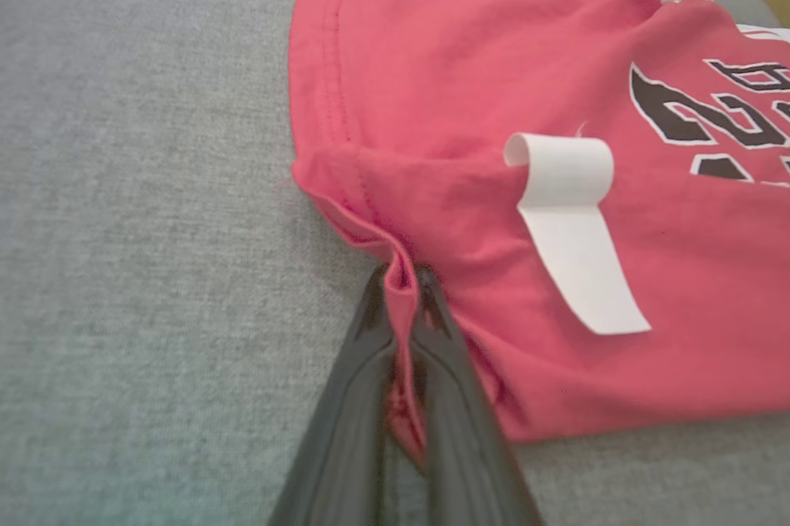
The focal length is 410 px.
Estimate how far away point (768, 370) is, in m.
0.10
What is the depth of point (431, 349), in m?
0.08
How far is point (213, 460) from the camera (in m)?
0.07
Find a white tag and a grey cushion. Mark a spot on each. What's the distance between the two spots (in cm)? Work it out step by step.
White tag: pixel (571, 236), depth ≈ 10.5 cm
Grey cushion: pixel (77, 220), depth ≈ 9.1 cm
Gap across the image ≈ 11.8 cm
Depth gap = 10.5 - 9.1 = 1.4 cm
Total distance = √(gap across the image² + depth gap²) = √(11.8² + 1.4²) = 11.9 cm
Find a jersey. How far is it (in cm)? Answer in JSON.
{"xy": [451, 94], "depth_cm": 14.2}
